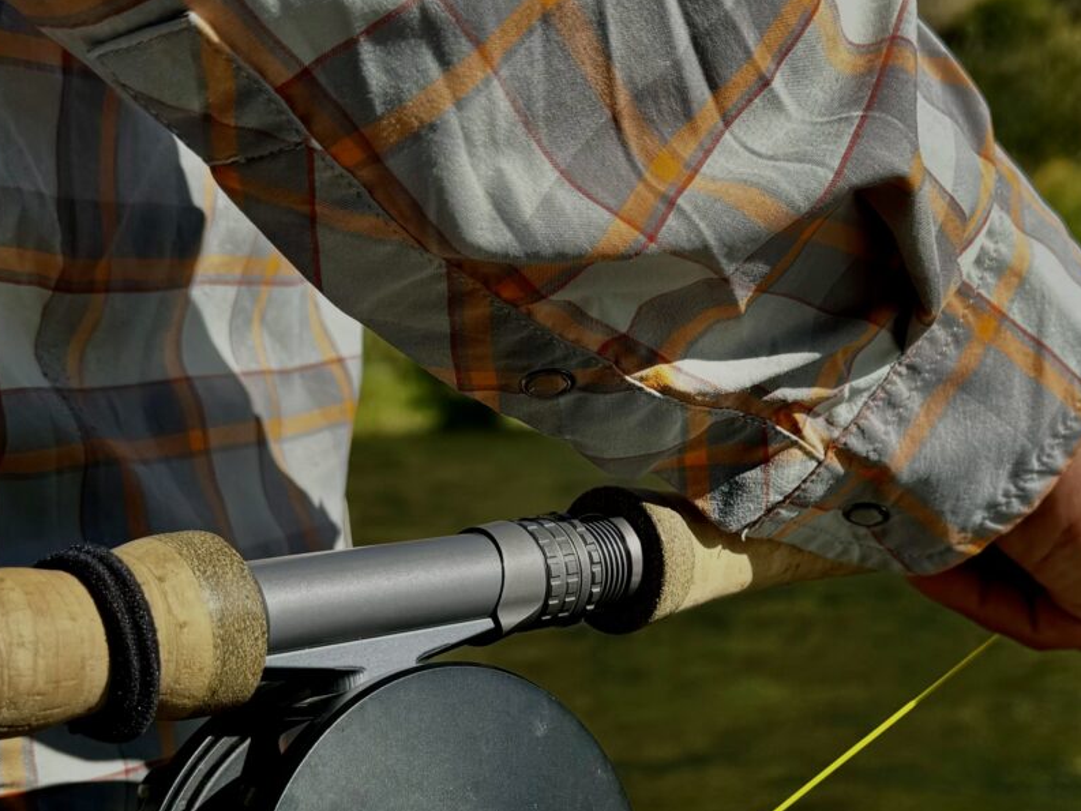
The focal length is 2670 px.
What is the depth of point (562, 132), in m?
0.502
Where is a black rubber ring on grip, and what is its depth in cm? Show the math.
Location: (119, 641)
Edges: (97, 545), (136, 738)
Size in pixels = √((136 - 97)² + (738 - 545)²) = 197 px
Actual size ≈ 3.6 cm
Depth = focal length · actual size / size in pixels = 2670 · 3.6 / 197 = 48.8 cm
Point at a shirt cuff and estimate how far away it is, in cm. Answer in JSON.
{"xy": [957, 412], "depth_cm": 59.7}
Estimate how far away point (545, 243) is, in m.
0.509
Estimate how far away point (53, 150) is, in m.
0.544
